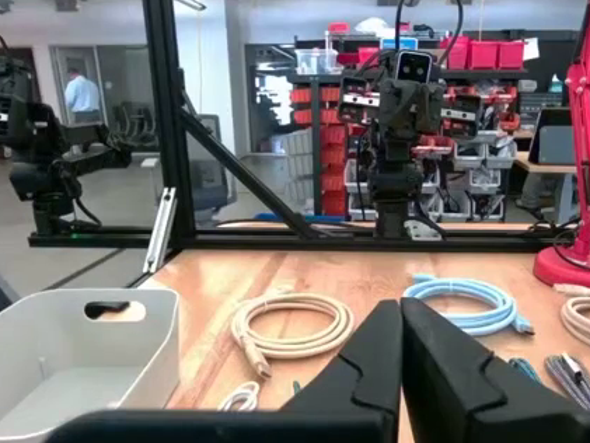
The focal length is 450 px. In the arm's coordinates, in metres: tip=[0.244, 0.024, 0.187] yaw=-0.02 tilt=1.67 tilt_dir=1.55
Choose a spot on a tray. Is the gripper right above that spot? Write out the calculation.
Tray: at (46, 366)
Where the gripper would land: below the picture
Error right in the picture: about -0.289 m
Error up in the picture: about 0.260 m
Picture right, in the arm's axes = (cos(yaw), sin(yaw)) = (cos(-0.02), sin(-0.02)) = (1.000, -0.020)
Picture up, in the arm's axes = (-sin(yaw), cos(yaw)) = (0.020, 1.000)
Move = error right * picture right + error up * picture up = -0.289 * (1.000, -0.020) + 0.260 * (0.020, 1.000) = (-0.284, 0.266) m
Goal = tip + move = (0.244, 0.024) + (-0.284, 0.266) = (-0.040, 0.290) m
Distance to move = sqrt((-0.284)^2 + 0.266^2) = 0.389 m
Lined up (within 0.02 m)? 0.389 >= 0.02, so no
